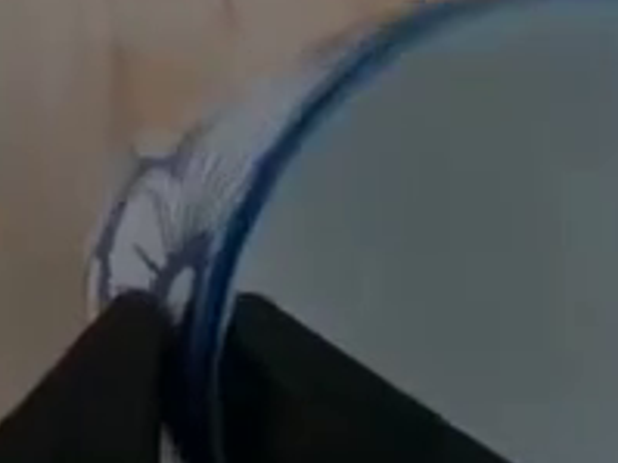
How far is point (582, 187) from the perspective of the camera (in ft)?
0.39

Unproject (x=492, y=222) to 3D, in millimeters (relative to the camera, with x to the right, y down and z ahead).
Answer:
(20, -1, 118)

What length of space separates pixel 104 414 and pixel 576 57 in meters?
0.07

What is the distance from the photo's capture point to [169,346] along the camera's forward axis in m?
0.10

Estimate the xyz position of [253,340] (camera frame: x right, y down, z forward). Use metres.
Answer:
(-0.005, 0.010, 0.094)

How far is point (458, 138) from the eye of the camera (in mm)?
114

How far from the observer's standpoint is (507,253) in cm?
12.0

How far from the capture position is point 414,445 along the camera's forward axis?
0.07m

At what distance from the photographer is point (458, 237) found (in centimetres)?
11.7

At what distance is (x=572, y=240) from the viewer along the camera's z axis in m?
0.12

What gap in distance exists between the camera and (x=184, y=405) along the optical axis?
9.6 centimetres

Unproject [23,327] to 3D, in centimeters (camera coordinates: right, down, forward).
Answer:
(-5.6, 1.9, 19.4)

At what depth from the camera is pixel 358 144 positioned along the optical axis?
0.363ft
